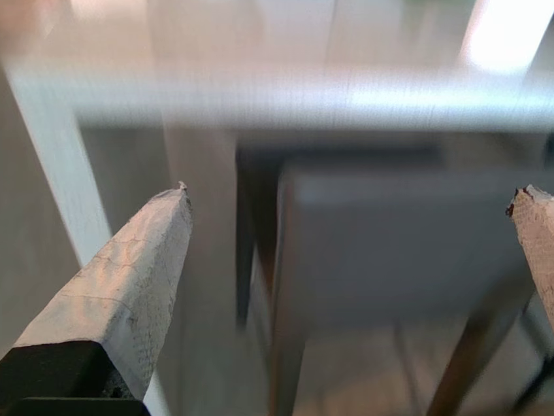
Which of point x=201, y=403 and point x=544, y=130 is at the greater distance from the camera?
[A] point x=201, y=403
[B] point x=544, y=130
[A]

i need the depth for point x=501, y=203
[A] 0.256 m
[B] 0.399 m
[C] 0.624 m
[D] 0.975 m
[B]

I need to know: is point x=392, y=378 over 2 m from the camera?
[A] No
[B] Yes
[A]

how far away is point x=342, y=389 from the camera in this shot
[A] 0.478 m
[B] 1.029 m
[C] 2.216 m
[D] 4.771 m
[B]

How far away does point x=412, y=384 sit from the point where this was shot?
[A] 0.282 m
[B] 1.044 m
[C] 0.147 m
[D] 0.542 m
[B]

